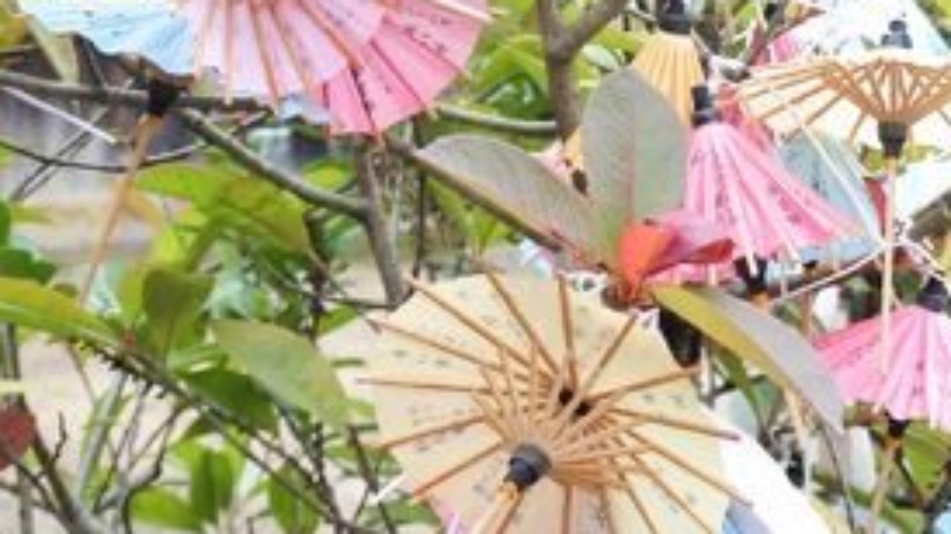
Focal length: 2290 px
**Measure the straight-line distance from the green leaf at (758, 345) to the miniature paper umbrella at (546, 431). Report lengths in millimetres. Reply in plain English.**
approx 62 mm

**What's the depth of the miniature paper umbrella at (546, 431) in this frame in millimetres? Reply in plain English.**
The miniature paper umbrella at (546, 431) sits about 602 mm away.

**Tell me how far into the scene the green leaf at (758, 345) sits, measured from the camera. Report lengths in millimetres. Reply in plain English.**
593 mm, roughly.

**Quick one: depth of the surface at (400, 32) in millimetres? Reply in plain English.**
About 683 mm.

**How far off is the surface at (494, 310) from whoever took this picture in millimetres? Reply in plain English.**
Depth: 600 mm.

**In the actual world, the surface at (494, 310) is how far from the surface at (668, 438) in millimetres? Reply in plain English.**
Around 57 mm.

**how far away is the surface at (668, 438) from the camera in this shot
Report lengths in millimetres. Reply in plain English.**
Its depth is about 597 mm.

